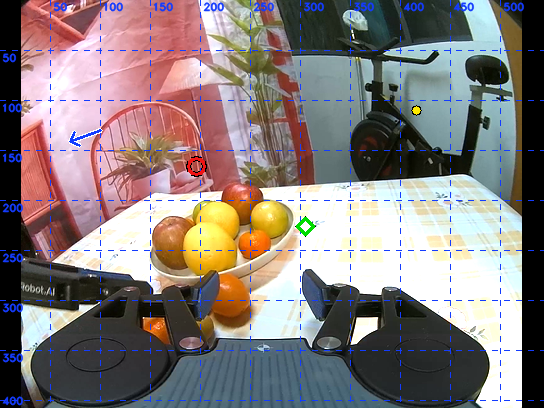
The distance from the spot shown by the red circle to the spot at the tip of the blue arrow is 48.1 centimetres.
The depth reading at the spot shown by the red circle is 81.7 centimetres.
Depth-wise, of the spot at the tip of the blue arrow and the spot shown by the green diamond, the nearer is the spot shown by the green diamond.
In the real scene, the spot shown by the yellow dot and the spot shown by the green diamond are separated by 131.8 centimetres, point to point.
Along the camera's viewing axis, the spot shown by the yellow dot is 105.4 centimetres out.
